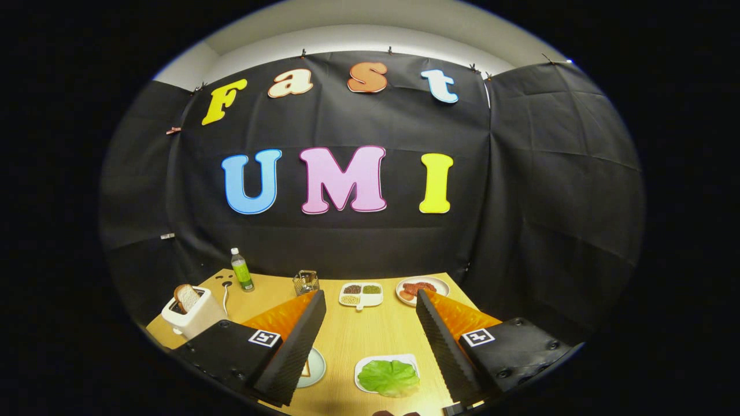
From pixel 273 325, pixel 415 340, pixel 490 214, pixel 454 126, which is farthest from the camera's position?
pixel 490 214

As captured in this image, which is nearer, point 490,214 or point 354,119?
point 354,119

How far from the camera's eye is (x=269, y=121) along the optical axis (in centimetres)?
65.8

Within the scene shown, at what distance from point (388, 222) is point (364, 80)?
2.537ft

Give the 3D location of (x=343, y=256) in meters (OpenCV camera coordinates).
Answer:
(-0.142, 0.204, 0.807)

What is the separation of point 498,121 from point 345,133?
83.2 cm

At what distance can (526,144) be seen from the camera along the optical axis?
0.63 metres

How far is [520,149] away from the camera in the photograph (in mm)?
670

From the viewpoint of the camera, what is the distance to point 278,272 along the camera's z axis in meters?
0.79

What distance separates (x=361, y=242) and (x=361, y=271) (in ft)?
0.53

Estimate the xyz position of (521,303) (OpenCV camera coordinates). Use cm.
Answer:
(72.8, 50.0, 63.1)

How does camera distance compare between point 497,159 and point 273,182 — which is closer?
point 273,182

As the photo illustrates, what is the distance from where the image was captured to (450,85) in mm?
714

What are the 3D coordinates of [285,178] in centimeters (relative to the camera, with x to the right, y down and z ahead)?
(-37.6, -17.8, 72.1)

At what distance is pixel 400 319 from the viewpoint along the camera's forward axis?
492 mm

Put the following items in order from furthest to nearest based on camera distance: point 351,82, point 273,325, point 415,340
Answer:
point 351,82 > point 415,340 > point 273,325

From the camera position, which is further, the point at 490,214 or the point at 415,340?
the point at 490,214

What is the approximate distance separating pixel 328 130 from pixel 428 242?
2.363ft

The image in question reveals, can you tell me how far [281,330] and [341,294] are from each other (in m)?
0.61

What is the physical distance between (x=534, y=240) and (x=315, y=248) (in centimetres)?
99.6

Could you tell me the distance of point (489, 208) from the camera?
0.84 meters

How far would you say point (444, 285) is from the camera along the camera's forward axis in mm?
632

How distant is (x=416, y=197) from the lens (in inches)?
31.48
